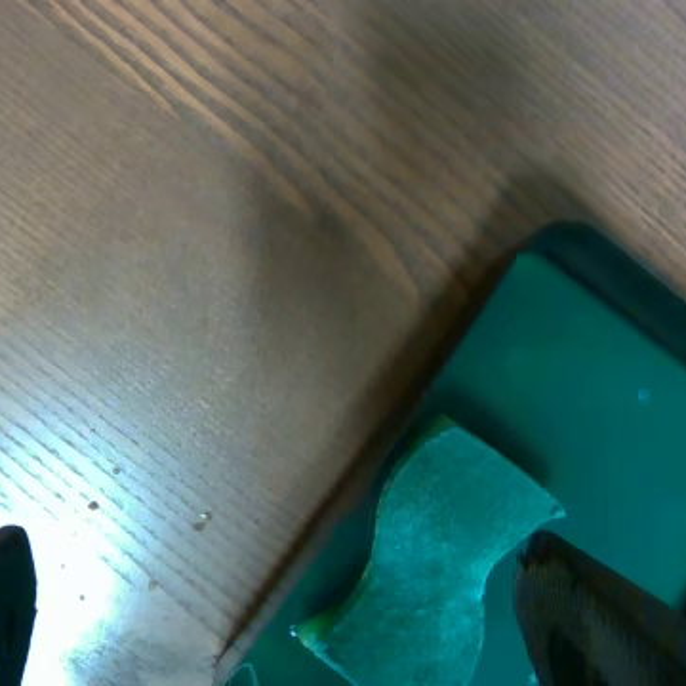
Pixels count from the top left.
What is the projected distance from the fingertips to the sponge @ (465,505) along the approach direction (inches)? 5.2 in
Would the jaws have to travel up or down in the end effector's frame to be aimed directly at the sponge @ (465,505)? down
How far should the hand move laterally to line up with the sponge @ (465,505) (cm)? right: 8.0 cm
